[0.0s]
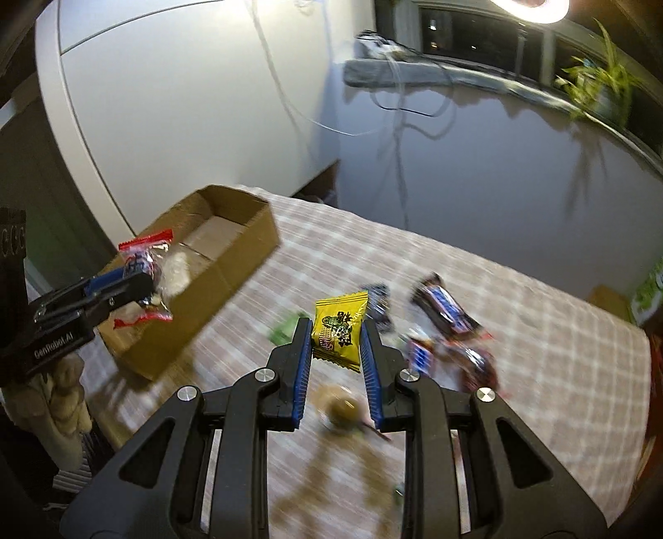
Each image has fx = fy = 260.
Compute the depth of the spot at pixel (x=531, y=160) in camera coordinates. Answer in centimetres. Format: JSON {"value_cm": 44}
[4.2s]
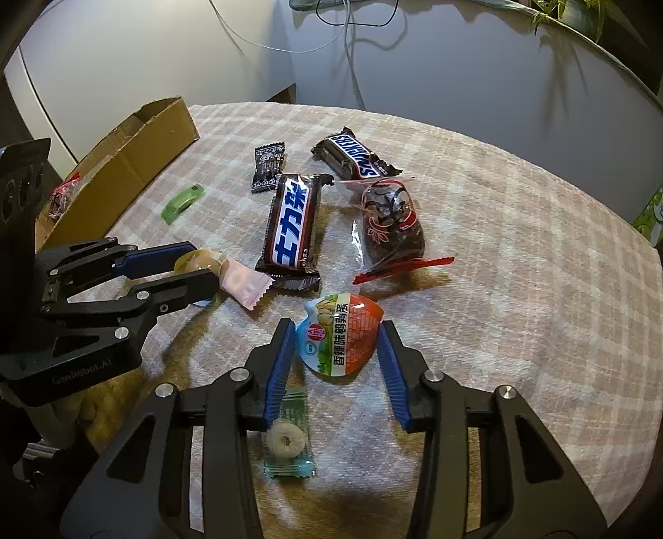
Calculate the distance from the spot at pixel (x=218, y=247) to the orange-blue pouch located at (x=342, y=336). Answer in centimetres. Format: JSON {"value_cm": 11}
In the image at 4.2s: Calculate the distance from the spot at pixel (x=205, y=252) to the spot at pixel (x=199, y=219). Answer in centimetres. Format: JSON {"value_cm": 5}
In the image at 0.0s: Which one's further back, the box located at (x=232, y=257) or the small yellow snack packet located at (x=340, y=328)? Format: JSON {"value": "box"}
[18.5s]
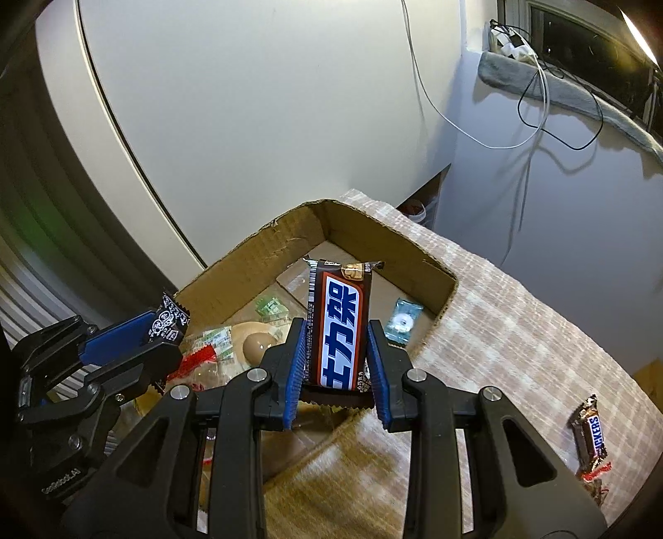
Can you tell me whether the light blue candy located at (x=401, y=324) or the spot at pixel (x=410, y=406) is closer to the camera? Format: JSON {"value": "spot at pixel (x=410, y=406)"}
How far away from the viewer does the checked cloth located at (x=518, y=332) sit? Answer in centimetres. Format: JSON {"value_cm": 19}
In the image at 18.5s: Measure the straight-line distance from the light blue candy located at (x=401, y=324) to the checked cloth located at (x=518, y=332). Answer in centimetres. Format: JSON {"value_cm": 12}
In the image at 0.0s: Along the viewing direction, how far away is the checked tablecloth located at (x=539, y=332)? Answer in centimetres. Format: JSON {"value_cm": 21}
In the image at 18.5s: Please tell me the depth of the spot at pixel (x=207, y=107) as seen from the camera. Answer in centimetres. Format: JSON {"value_cm": 17}
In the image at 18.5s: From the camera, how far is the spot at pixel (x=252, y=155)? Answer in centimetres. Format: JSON {"value_cm": 24}
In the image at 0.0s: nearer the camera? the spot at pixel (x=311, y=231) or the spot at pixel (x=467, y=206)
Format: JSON {"value": "spot at pixel (x=311, y=231)"}
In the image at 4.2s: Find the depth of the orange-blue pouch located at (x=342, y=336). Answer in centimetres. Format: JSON {"value_cm": 11}
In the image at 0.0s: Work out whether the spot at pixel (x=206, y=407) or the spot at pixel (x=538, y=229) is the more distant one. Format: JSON {"value": "spot at pixel (x=538, y=229)"}
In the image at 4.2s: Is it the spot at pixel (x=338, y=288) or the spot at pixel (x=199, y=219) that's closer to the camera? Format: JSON {"value": "spot at pixel (x=338, y=288)"}
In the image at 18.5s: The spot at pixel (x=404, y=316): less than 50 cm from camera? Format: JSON {"value": true}
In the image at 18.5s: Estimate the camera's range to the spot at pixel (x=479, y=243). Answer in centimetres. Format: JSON {"value_cm": 69}
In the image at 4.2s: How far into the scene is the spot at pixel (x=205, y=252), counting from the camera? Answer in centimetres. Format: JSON {"value_cm": 15}
